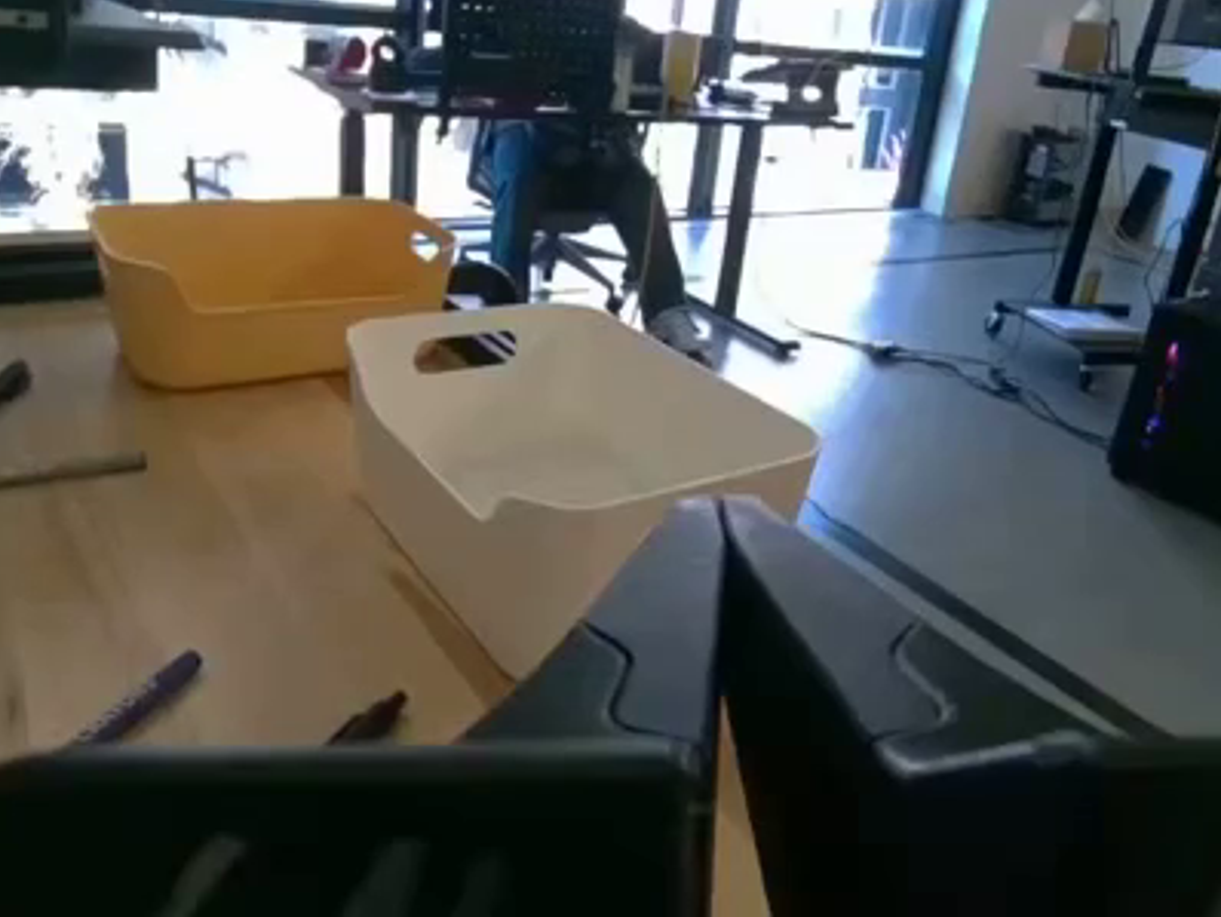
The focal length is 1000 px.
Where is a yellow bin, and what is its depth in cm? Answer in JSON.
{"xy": [240, 277], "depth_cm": 65.8}
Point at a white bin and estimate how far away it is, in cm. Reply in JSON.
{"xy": [535, 455], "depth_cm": 51.9}
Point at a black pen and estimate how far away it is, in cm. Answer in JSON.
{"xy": [4, 391], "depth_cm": 52.3}
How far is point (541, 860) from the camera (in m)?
0.036
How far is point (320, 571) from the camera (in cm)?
41.3
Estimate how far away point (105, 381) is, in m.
0.559
